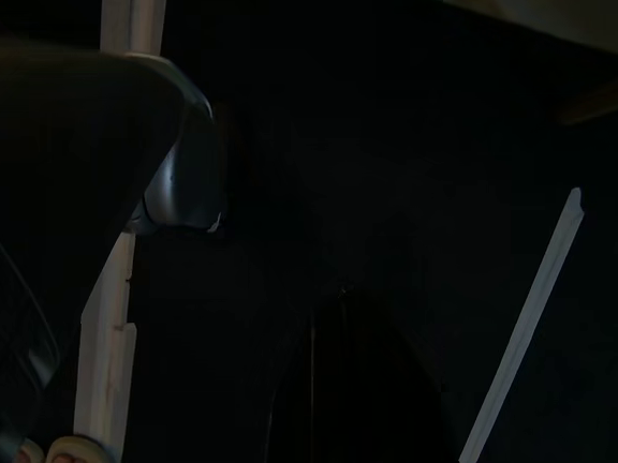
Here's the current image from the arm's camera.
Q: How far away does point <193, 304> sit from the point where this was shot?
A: 63.1 cm.
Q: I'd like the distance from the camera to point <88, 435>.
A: 68.6 cm.
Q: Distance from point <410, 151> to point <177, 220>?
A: 39.5 cm.
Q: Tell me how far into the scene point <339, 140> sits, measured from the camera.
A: 57.7 cm.
